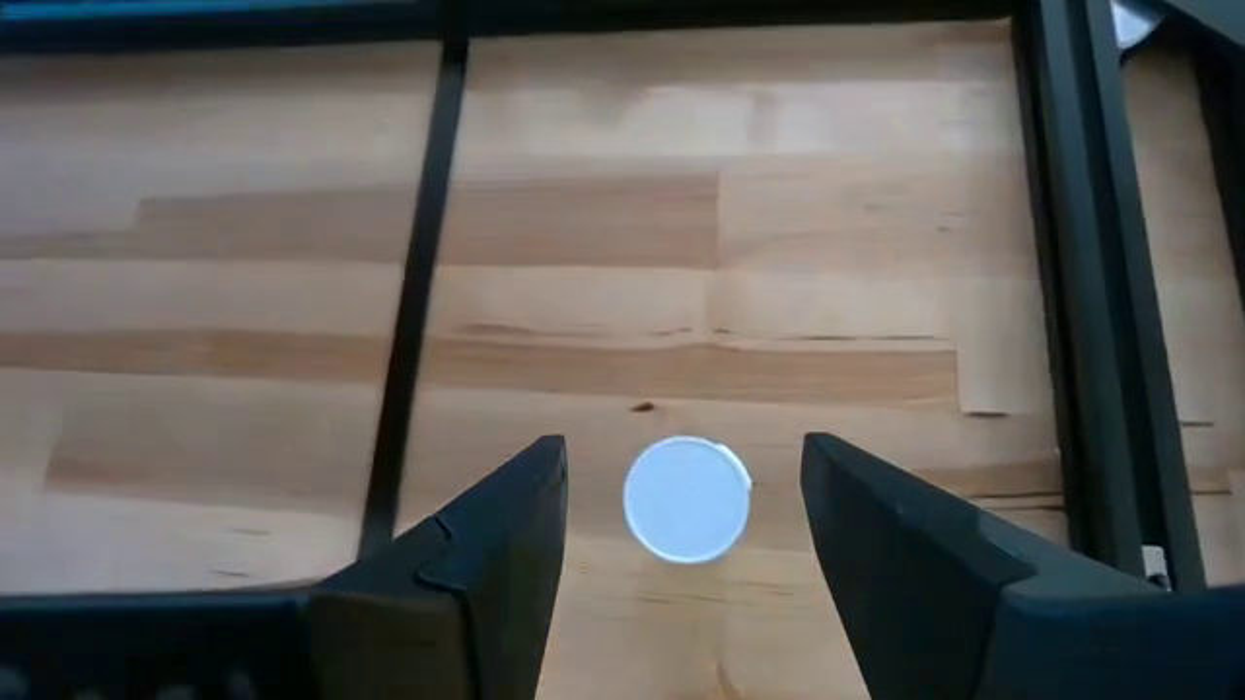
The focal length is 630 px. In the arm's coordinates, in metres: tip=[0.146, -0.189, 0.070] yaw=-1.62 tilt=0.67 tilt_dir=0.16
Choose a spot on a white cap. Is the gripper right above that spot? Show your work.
White cap: at (707, 508)
Going straight down, the gripper lands at: (703, 472)
Offset right in the image ≈ 0.000 m
Offset up in the image ≈ -0.007 m
Image right, in the arm's axes = (cos(yaw), sin(yaw)) = (cos(-1.62), sin(-1.62)) = (-0.049, -0.999)
Image up, in the arm's axes = (-sin(yaw), cos(yaw)) = (0.999, -0.049)
Move = offset right · image right + offset up · image up = 0.000 · (-0.049, -0.999) + (-0.007) · (0.999, -0.049) = (-0.007, 0.000) m
Goal = tip + move = (0.146, -0.189) + (-0.007, 0.000) = (0.139, -0.189) m
Distance to move = √((-0.007)² + 0.000²) = 0.007 m
Lined up (within 0.02 m)? 0.007 < 0.02, so yes
